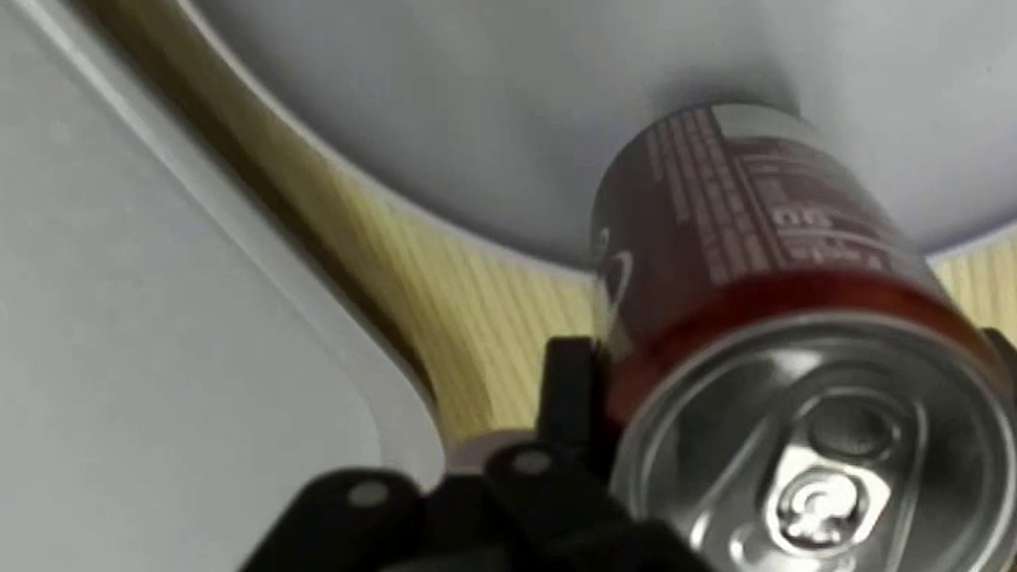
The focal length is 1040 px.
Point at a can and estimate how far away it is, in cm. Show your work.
Location: (810, 403)
Edge pixels: (608, 378), (991, 349)
Apparent size = √((991 - 608)² + (378 - 349)²) = 384 px
Actual size ≈ 5.0 cm
Distance from the camera = focal length × actual size / apparent size = 1040 × 5.0 / 384 = 13.5 cm
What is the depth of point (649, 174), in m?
0.191
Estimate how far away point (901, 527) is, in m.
0.143
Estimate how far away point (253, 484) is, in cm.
28.3
